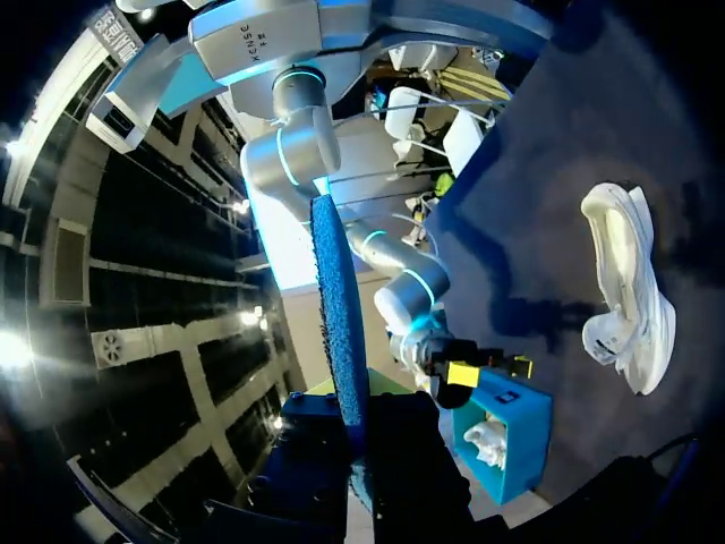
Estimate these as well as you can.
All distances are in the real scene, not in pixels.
Question: Please estimate how far pixel [178, 156] lies from pixel [400, 350]. Roughly is fine.
Answer: Roughly 17 ft in a straight line.

Question: how far away is pixel [242, 265] from the camera in this shot
Roughly is fine.
Answer: I'd say 18 ft.

Question: Tell me the distance between pixel [370, 86] and pixel [373, 166]. Roughly is fine.
Answer: They're about 3 ft apart.

Question: Please give distance of pixel [242, 265] from pixel [536, 387]. Roughly is fine.
Answer: My estimate is 20 ft.

Question: Say the depth of pixel [373, 166]. Roughly is fine.
Answer: It's roughly 8 ft from the lens.

Question: Tell me how far into the scene pixel [178, 156] sits, measured from the camera. Roughly is fine.
Answer: Pixel [178, 156] sits about 11 ft away.

Question: How far away from the viewer does pixel [370, 86] sit? Roughly is fine.
Answer: I'd estimate 6 ft.

